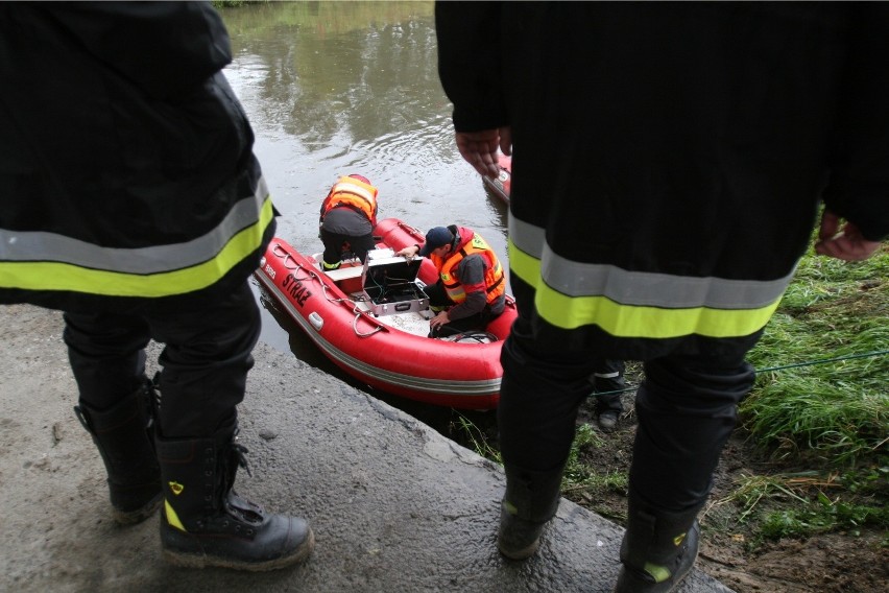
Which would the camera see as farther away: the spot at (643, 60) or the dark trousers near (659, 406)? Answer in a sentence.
Looking at the spot at (643, 60) and the dark trousers near (659, 406), the one further back is the dark trousers near (659, 406).

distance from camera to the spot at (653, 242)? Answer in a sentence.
The distance between the lens and the spot at (653, 242) is 1.63 m.

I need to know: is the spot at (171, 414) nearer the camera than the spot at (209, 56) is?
No.

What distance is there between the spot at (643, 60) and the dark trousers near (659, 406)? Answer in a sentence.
The distance of the spot at (643, 60) from the dark trousers near (659, 406) is about 0.74 m.

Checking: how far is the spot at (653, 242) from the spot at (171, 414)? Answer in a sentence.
The Euclidean distance from the spot at (653, 242) to the spot at (171, 414) measures 1.15 m.

